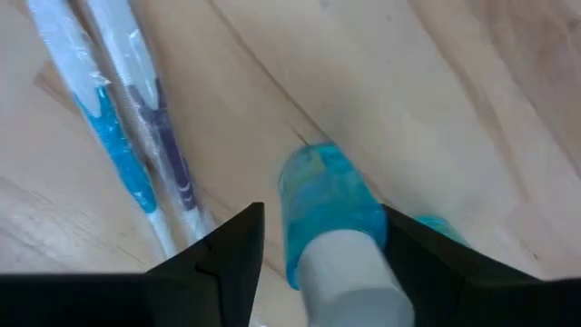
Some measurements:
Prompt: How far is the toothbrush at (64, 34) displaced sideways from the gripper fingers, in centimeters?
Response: 9.8 cm to the left.

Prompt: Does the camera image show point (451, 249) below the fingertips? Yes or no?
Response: Yes.

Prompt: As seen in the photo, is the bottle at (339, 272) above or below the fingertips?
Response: Below.

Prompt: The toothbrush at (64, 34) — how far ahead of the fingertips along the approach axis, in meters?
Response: Around 0.026 m.

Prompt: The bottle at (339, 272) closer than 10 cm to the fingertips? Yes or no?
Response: Yes.

